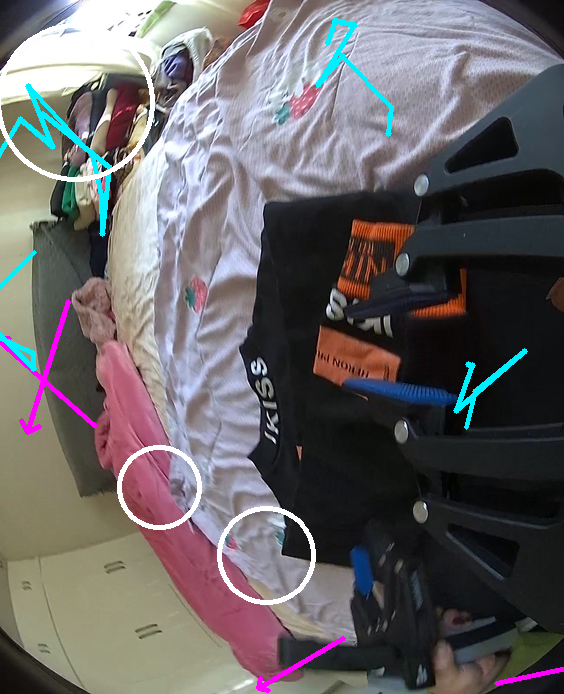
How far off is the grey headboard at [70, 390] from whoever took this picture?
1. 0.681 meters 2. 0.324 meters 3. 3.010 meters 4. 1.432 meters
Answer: 4
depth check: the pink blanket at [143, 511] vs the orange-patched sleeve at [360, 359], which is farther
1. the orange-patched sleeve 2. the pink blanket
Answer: 2
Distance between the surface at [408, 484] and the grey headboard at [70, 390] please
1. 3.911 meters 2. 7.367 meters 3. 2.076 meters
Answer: 3
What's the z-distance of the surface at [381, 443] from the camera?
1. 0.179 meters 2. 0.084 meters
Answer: 1
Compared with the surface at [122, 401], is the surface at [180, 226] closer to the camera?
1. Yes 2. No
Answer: 1
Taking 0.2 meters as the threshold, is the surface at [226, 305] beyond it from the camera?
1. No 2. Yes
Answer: 2
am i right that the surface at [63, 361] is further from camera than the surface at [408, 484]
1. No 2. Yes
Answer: 2
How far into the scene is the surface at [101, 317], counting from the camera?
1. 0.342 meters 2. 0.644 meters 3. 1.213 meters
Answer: 3
